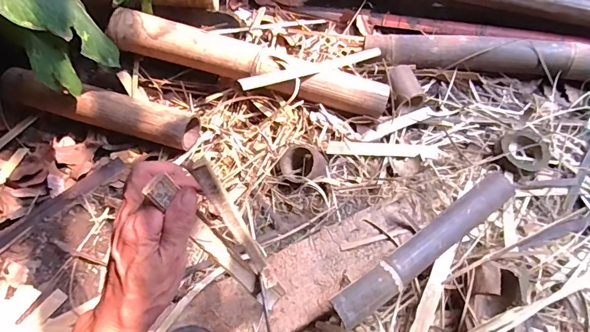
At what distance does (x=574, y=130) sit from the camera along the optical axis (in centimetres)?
78.3

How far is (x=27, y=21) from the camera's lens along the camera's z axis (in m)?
0.642

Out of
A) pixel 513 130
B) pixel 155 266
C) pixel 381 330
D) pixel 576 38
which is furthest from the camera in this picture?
pixel 576 38

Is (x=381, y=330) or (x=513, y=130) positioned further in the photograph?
(x=513, y=130)

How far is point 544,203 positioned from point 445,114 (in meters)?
0.250

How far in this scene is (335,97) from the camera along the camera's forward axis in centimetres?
80.6

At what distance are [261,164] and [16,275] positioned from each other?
46.3cm

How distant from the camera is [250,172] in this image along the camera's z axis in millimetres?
774

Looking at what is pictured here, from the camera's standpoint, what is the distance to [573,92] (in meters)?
0.844

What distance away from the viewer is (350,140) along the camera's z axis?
812 mm

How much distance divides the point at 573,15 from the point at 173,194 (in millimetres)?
920

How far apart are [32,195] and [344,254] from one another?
0.612 m

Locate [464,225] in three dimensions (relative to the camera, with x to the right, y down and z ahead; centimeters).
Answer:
(28.2, 9.9, 66.7)

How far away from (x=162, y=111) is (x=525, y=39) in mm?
774

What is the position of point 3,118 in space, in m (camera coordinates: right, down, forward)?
(-0.636, -0.103, 0.913)

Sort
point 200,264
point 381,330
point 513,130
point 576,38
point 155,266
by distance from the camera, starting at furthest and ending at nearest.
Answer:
point 576,38 → point 513,130 → point 200,264 → point 381,330 → point 155,266

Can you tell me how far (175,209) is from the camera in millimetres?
318

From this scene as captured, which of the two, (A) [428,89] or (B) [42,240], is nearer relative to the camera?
(B) [42,240]

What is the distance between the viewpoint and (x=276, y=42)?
0.985 meters

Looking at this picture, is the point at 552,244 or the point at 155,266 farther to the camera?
the point at 552,244

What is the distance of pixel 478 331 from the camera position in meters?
0.577

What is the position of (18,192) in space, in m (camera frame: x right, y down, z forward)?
(-0.532, 0.051, 0.802)

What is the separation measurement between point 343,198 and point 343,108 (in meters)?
0.182
